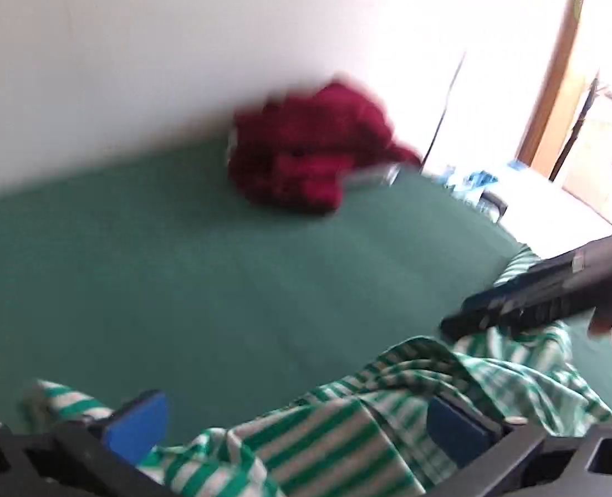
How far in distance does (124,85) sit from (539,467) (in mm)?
598

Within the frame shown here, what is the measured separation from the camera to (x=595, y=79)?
138.3 cm

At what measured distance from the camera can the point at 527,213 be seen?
0.987 m

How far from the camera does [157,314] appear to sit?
0.353 meters

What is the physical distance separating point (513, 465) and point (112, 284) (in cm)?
38.4

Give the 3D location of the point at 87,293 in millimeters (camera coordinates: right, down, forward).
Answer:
(-211, 38, 360)

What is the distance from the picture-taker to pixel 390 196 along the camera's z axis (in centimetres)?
60.7

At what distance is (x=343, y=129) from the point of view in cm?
59.3

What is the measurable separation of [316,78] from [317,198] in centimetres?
29.4

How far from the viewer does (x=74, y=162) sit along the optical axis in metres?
0.522

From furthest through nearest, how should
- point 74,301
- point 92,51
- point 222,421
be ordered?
1. point 92,51
2. point 74,301
3. point 222,421

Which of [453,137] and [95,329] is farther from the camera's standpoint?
[453,137]

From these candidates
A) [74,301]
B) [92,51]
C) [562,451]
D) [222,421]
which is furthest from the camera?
[92,51]

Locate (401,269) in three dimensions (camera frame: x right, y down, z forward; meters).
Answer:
(0.109, 0.023, 0.466)

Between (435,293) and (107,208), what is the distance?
0.406 meters

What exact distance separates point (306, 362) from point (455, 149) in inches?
36.01

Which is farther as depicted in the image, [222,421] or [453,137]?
[453,137]

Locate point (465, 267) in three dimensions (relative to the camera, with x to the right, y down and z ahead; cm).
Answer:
(20.0, 2.0, 49.4)

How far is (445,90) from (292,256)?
68.8cm

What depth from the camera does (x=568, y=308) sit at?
0.697ft

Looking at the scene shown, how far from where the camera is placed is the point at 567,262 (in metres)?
0.246

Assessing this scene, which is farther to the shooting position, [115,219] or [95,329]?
[115,219]

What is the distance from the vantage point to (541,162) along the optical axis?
142.9cm
